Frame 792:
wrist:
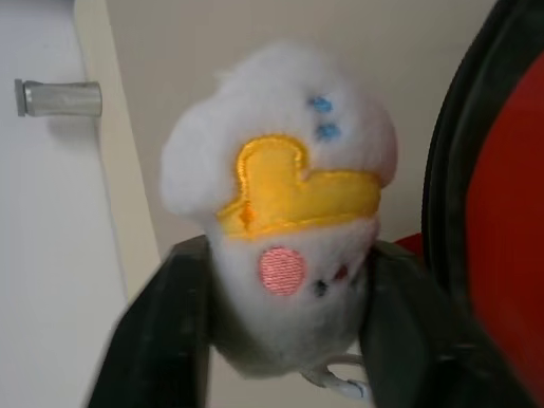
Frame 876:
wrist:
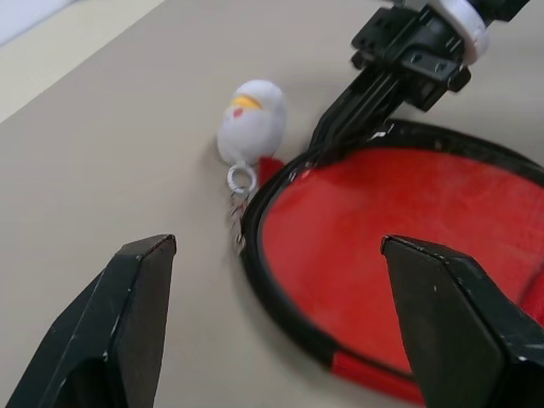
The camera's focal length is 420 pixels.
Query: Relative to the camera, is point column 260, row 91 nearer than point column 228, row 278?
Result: No.
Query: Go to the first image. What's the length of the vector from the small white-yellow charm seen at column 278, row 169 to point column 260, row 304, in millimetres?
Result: 25 millimeters.
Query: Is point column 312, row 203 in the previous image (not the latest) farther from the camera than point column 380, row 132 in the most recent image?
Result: No.
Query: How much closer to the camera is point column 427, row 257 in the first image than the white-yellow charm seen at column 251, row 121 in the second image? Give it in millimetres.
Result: 151 millimeters.
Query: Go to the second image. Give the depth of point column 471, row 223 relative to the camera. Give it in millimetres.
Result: 248 millimeters.
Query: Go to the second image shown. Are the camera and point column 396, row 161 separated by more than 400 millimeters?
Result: No.
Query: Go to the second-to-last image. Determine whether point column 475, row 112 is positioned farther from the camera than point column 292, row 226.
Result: Yes.
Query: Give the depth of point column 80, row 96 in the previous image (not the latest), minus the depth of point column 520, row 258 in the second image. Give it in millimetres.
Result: 398 millimeters.
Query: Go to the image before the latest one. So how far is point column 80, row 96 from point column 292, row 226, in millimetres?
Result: 646 millimeters.
